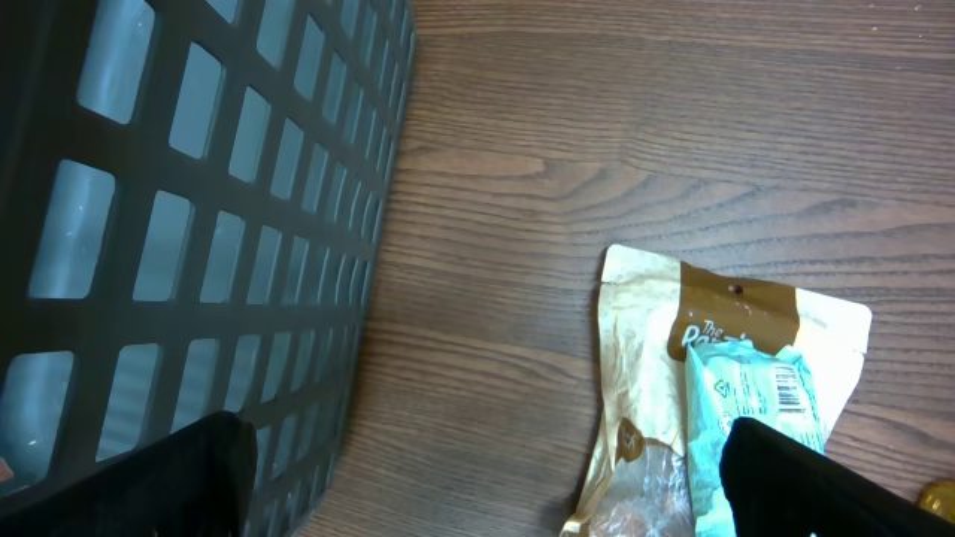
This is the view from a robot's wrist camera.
Prompt: side-to-side offset of the grey basket at pixel x=224, y=224 from fingertips
Answer in cm. Positive means left.
Response: +7

Prompt: Say the depth of the grey basket at pixel x=224, y=224. Answer in cm.
Response: 14

